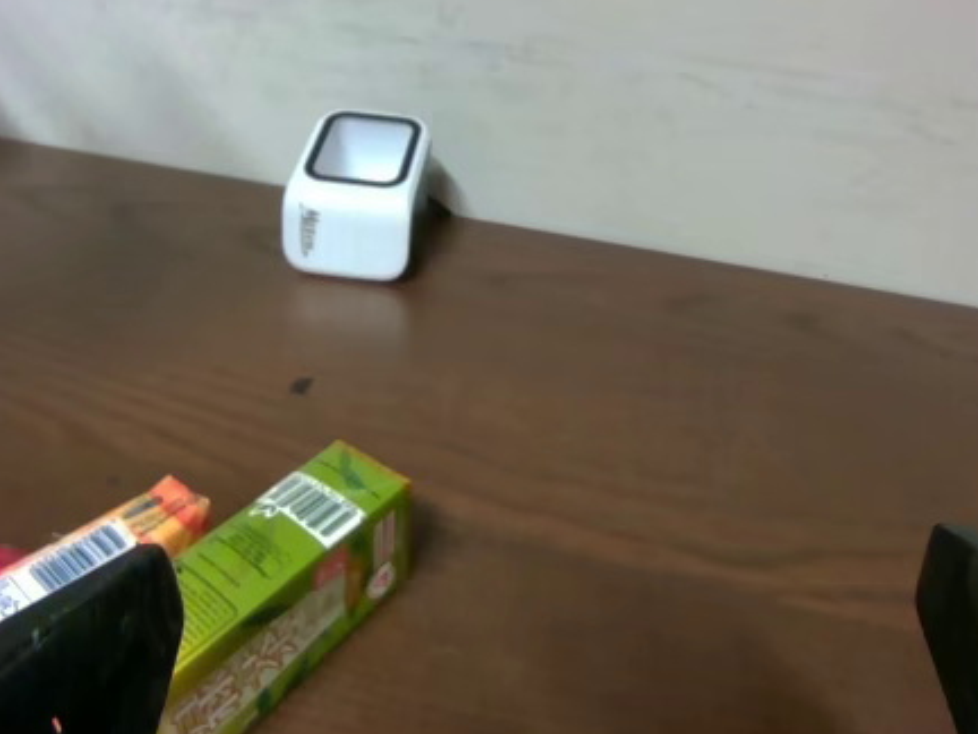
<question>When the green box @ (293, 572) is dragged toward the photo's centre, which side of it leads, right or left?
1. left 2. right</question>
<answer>2. right</answer>
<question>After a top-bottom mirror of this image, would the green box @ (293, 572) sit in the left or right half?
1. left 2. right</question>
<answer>1. left</answer>
